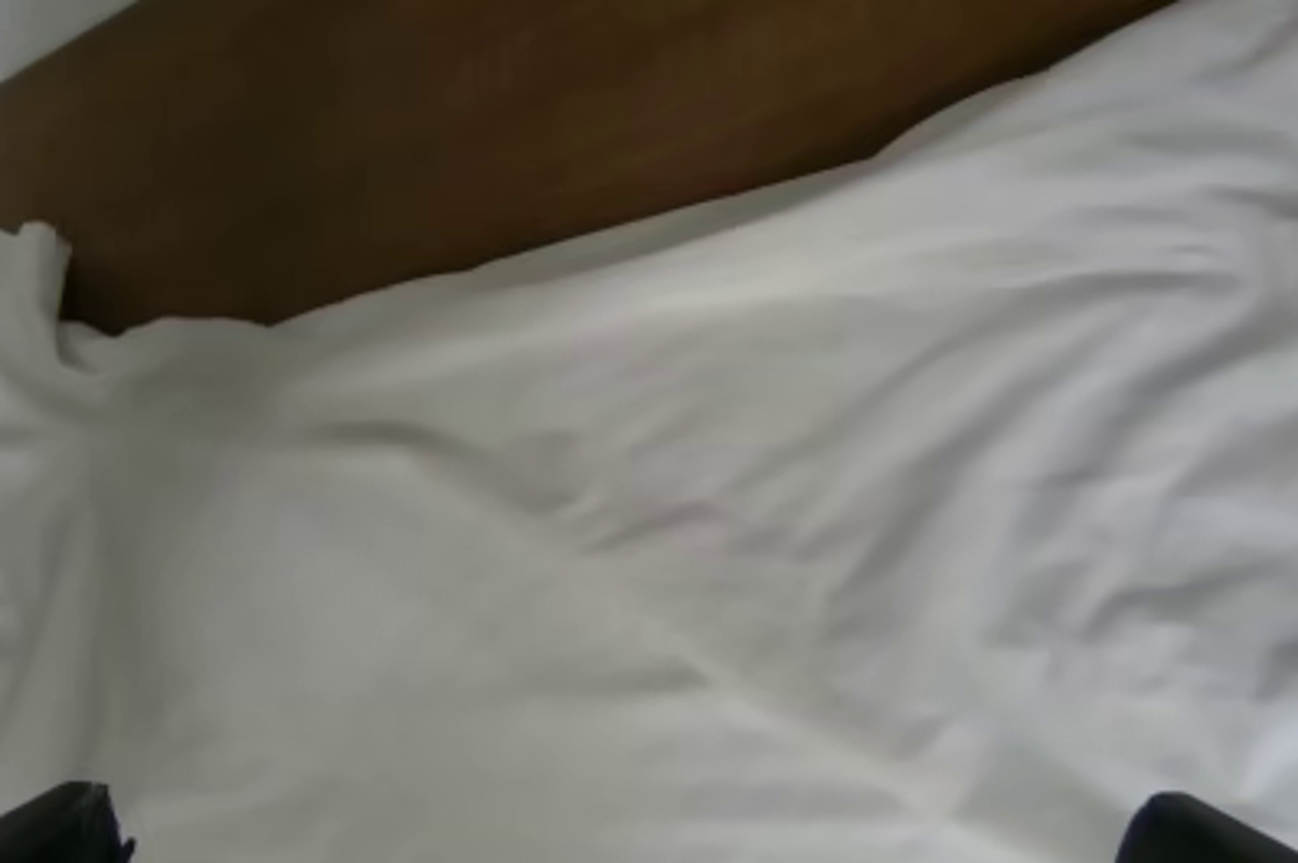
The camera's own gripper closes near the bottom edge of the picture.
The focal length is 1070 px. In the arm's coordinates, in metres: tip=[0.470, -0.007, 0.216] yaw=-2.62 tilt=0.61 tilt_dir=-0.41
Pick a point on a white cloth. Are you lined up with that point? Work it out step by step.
White cloth: at (635, 609)
Where the gripper would land if lowered straight down: (928, 614)
Error right in the image: about -0.089 m
Error up in the image: about -0.003 m
Image right, in the arm's axes = (cos(yaw), sin(yaw)) = (cos(-2.62), sin(-2.62)) = (-0.867, -0.498)
Image up, in the arm's axes = (-sin(yaw), cos(yaw)) = (0.498, -0.867)
Move = error right * image right + error up * image up = -0.089 * (-0.867, -0.498) + (-0.003) * (0.498, -0.867) = (0.076, 0.047) m
Goal = tip + move = (0.470, -0.007) + (0.076, 0.047) = (0.546, 0.040) m
Length of the move = sqrt(0.076^2 + 0.047^2) = 0.089 m
Lined up (within 0.02 m)? 0.089 >= 0.02, so no
